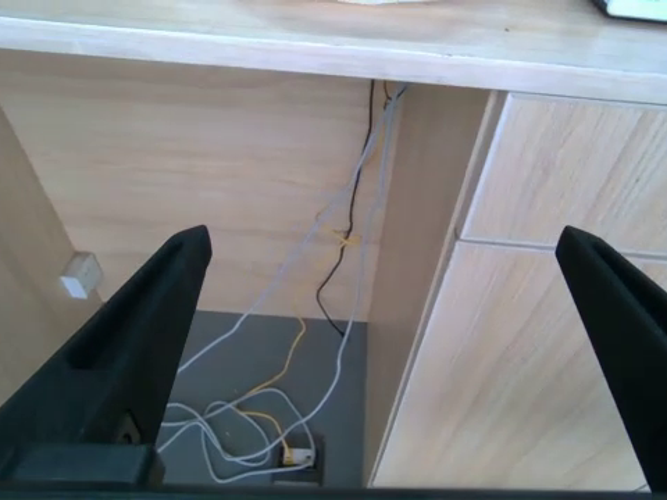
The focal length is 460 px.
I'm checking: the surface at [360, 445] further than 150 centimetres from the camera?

no

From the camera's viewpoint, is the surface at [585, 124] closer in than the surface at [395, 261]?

yes

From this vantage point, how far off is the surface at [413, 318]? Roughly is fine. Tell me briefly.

Depth: 49 centimetres.

